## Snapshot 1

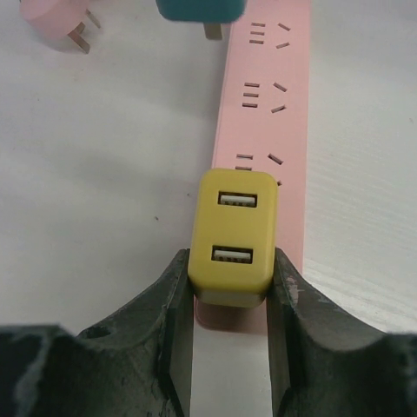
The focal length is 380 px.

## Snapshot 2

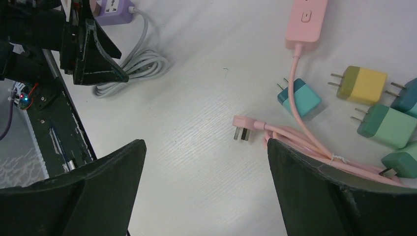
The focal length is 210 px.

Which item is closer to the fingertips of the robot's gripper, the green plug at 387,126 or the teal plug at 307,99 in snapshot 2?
the teal plug
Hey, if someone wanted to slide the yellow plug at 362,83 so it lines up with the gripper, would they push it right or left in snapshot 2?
left
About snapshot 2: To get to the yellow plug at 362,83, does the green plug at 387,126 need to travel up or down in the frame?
up
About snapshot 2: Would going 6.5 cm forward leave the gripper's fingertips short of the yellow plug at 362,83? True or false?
true
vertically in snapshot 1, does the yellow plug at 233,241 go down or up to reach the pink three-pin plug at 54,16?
up
